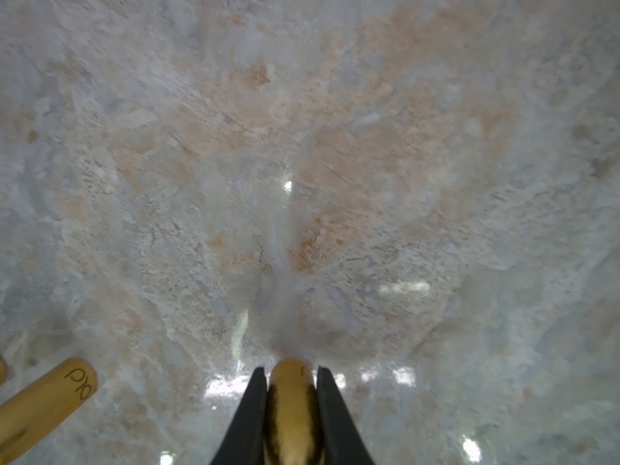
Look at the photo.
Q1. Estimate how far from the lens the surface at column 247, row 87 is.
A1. 3.8 in

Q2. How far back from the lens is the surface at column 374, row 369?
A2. 4.3 in

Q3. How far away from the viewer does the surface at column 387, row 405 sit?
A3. 4.4 in

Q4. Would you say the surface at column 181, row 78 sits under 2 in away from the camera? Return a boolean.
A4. false

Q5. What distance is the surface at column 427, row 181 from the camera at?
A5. 3.9 in

